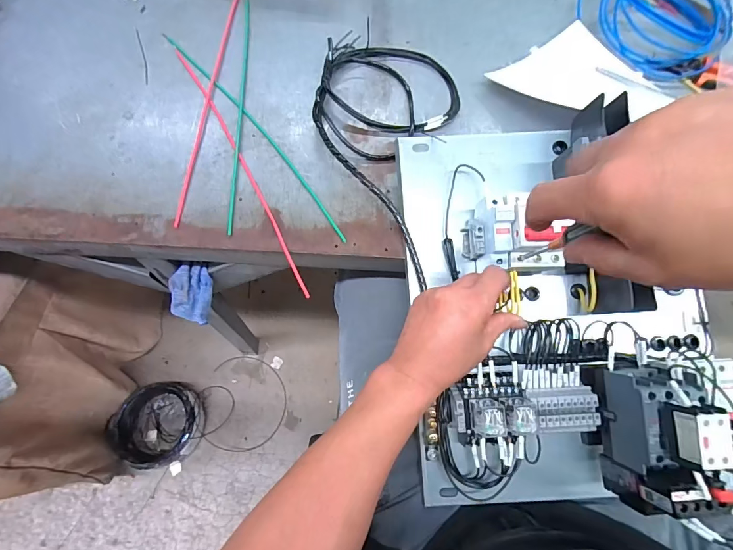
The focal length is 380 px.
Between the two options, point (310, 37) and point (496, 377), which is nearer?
point (496, 377)

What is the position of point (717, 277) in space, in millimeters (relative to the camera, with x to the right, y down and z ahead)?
(152, 2, 176)

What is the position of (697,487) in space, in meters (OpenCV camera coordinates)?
(0.253, 0.164, 0.304)

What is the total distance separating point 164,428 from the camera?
0.881 m

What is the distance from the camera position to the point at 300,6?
622mm

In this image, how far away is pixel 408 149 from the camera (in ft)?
1.484

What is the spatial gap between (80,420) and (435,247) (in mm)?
857

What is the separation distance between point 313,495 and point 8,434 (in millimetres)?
689

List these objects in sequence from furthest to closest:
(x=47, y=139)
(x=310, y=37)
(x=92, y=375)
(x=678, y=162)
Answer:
(x=92, y=375), (x=310, y=37), (x=47, y=139), (x=678, y=162)

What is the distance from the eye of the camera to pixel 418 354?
353 mm

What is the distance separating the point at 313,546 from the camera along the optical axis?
0.868 feet

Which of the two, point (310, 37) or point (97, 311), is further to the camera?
point (97, 311)

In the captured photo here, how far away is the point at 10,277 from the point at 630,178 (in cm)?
80.8

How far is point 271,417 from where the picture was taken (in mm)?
930

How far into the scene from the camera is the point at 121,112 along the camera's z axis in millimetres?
507

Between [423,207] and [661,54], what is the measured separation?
0.453 metres

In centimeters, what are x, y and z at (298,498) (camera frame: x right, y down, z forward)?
(-5.4, 17.4, 28.6)

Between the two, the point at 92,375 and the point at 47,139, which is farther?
the point at 92,375

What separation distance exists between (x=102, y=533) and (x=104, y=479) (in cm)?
13.4

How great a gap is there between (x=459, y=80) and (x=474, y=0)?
0.198 m

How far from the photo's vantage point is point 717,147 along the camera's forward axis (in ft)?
0.563

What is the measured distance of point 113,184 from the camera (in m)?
0.457

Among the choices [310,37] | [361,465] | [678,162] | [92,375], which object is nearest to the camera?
[678,162]
